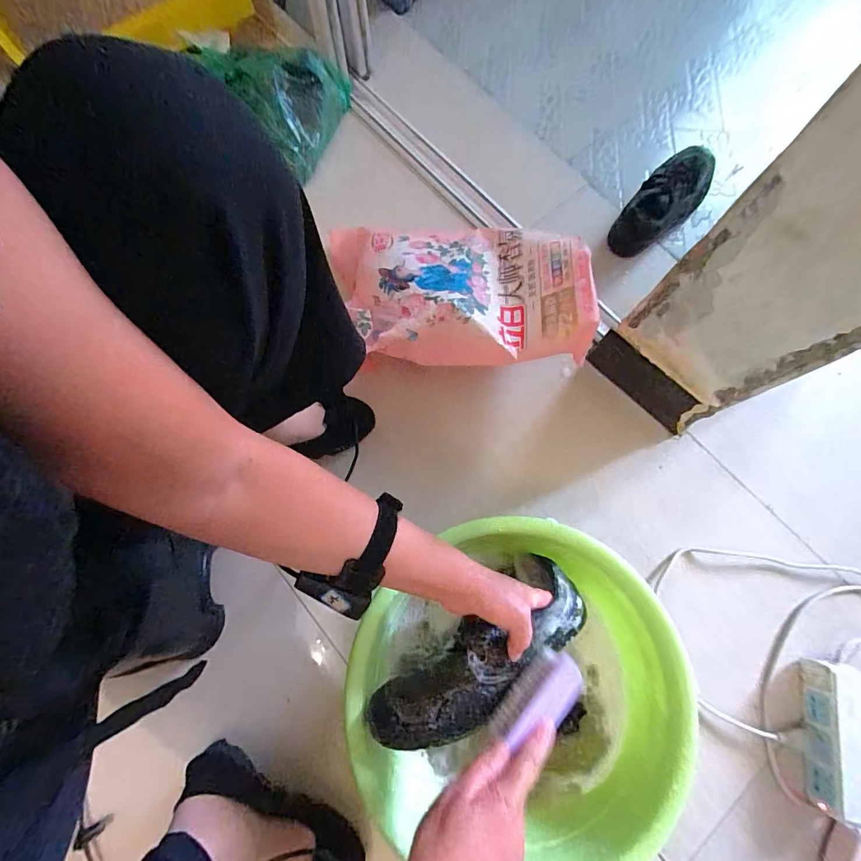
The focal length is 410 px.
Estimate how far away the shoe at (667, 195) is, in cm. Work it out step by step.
Edge pixels: (712, 152), (612, 253)
Real span across the line of sight ≈ 24.6 cm
Apparent span = sqrt((712 - 612)^2 + (253 - 152)^2) = 142 px
Depth = focal length * real span / apparent span = 410 * 24.6 / 142 = 71.0 cm
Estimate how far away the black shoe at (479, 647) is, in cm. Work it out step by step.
Edge pixels: (386, 747), (567, 576)
Real span across the line of sight ≈ 26.4 cm
Apparent span = sqrt((567 - 386)^2 + (747 - 576)^2) = 249 px
Depth = focal length * real span / apparent span = 410 * 26.4 / 249 = 43.5 cm
